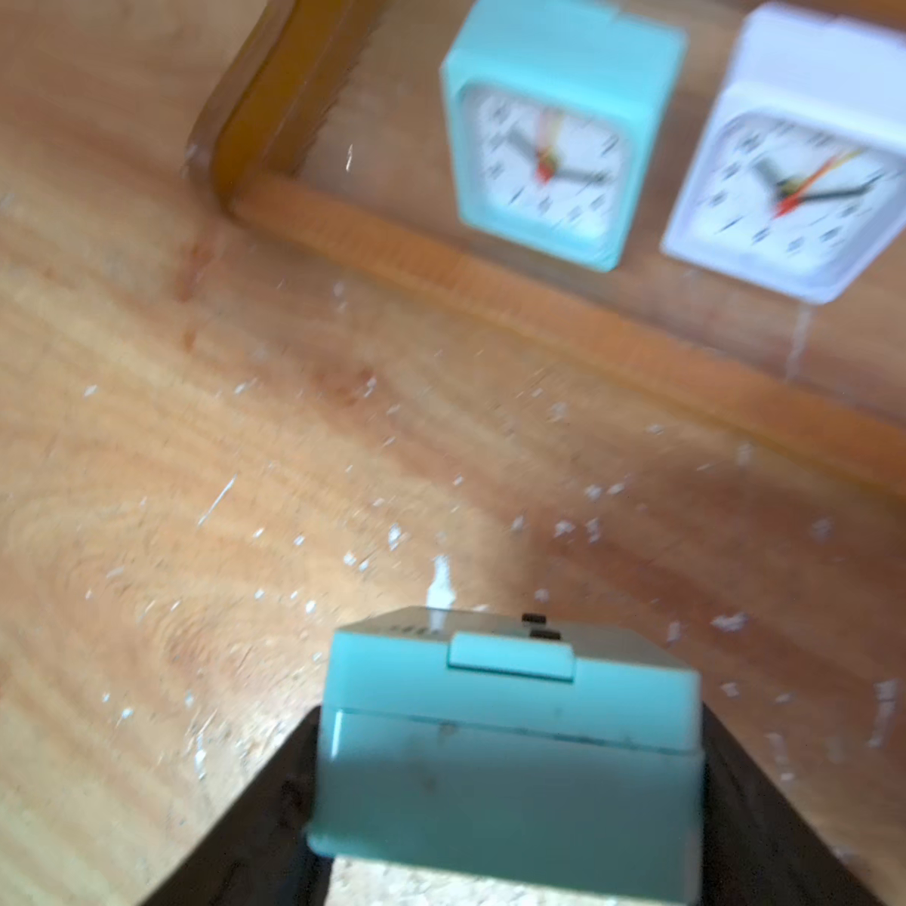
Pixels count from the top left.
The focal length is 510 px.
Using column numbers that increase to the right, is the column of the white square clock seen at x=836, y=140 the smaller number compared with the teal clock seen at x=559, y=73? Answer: no
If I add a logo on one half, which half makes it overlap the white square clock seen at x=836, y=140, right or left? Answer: right
